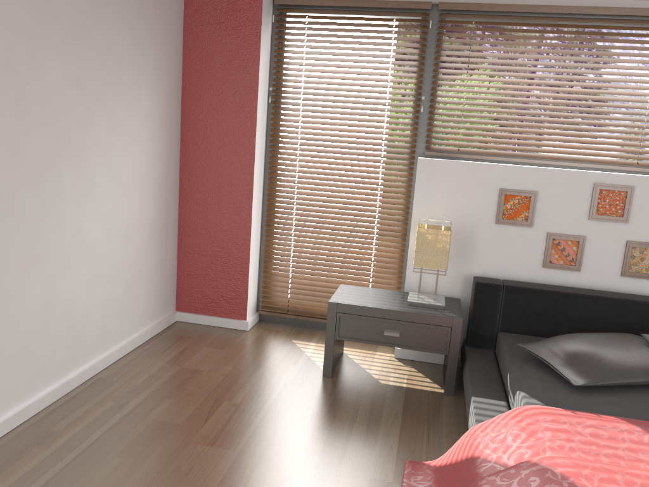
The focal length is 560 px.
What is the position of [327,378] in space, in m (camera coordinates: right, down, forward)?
(0.02, 0.73, 3.04)

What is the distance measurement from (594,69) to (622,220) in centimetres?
91

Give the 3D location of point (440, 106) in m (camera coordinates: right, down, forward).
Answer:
(0.70, -0.83, 3.40)

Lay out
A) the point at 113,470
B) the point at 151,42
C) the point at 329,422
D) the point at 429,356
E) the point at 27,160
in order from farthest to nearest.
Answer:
the point at 429,356, the point at 151,42, the point at 329,422, the point at 27,160, the point at 113,470

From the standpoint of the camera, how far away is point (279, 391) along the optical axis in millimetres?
2837

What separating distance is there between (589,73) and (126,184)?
266 centimetres

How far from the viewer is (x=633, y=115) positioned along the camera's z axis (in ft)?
10.5

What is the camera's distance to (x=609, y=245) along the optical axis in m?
3.07

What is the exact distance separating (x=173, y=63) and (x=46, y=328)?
1.74 metres

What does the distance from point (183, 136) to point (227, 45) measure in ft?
2.03

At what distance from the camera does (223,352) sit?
3289mm

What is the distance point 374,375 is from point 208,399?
0.94 m

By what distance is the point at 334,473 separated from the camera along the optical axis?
85.7 inches

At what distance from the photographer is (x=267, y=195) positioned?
370 centimetres

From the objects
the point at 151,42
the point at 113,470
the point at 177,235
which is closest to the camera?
the point at 113,470

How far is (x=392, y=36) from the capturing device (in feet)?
11.3

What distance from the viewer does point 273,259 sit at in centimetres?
376

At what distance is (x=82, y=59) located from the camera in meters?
2.53

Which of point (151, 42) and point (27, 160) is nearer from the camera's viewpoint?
point (27, 160)

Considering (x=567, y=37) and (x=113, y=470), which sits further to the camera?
(x=567, y=37)

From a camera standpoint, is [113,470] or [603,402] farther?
[603,402]

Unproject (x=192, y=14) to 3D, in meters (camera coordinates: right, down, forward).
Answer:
(-0.80, -1.39, 3.42)

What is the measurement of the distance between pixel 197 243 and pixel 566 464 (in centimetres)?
260
